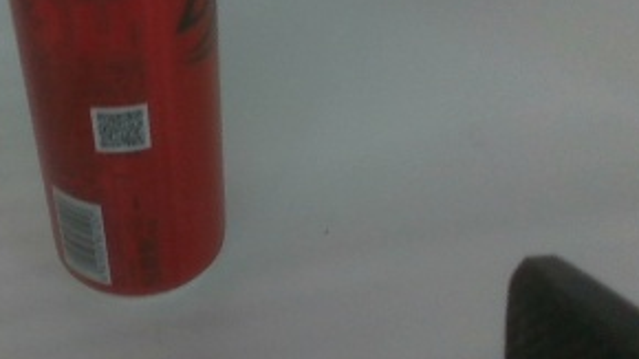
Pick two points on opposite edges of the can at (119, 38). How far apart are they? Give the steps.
Actual size ≈ 5.1 cm
Edges: (18, 44), (216, 33)
Apparent size = √((216 − 18)² + (44 − 33)²) = 198 px
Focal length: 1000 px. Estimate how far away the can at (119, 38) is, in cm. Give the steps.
Distance from the camera = focal length × actual size ÷ apparent size = 1000 × 5.1 ÷ 198 = 25.8 cm
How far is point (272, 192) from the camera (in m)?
0.353
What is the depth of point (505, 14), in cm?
43.9
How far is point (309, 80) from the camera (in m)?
0.408
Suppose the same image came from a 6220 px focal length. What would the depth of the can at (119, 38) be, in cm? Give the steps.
Distance from the camera = focal length × actual size ÷ apparent size = 6220 × 5.1 ÷ 198 = 160.2 cm
